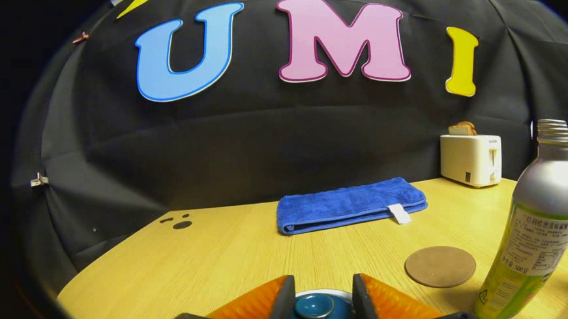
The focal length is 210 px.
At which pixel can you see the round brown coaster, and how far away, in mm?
[440, 266], 167 mm

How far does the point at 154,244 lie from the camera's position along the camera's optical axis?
388 mm

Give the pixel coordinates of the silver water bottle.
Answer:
(534, 223)

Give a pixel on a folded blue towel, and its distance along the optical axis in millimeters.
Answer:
(350, 204), 450 millimeters

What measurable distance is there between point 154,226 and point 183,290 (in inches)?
15.48

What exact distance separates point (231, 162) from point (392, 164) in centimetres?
47.9

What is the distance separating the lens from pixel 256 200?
0.616 m

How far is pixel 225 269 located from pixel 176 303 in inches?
4.30

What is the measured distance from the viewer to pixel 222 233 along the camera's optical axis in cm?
43.8

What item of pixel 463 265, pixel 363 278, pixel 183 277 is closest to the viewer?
pixel 363 278

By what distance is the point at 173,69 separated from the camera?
46.2cm

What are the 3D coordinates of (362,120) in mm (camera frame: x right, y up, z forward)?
(213, 129, 540)

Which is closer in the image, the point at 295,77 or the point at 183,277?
the point at 183,277

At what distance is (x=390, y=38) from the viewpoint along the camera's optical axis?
1.464 feet

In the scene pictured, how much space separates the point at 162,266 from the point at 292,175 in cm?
42.8

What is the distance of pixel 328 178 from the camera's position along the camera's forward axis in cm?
59.6

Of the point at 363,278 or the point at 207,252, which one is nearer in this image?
the point at 363,278

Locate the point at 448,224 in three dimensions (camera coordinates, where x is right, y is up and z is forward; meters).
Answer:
(0.300, -0.131, 0.280)

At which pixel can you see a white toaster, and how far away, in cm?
[471,159], 40.6 cm

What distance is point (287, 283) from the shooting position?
117 mm

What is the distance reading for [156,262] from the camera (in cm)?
29.9
